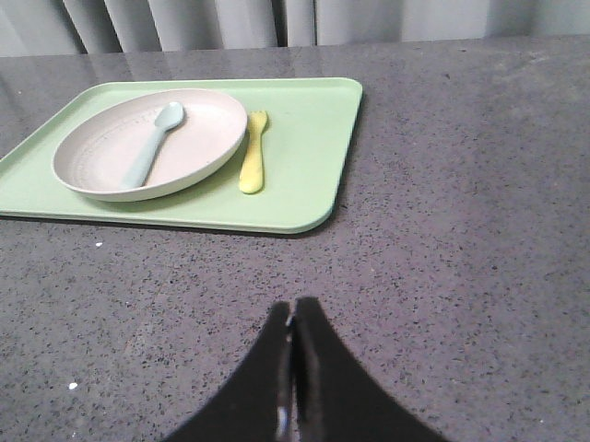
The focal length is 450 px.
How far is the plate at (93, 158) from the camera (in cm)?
43.4
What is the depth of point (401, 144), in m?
0.44
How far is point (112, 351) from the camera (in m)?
0.30
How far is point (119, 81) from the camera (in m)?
0.65
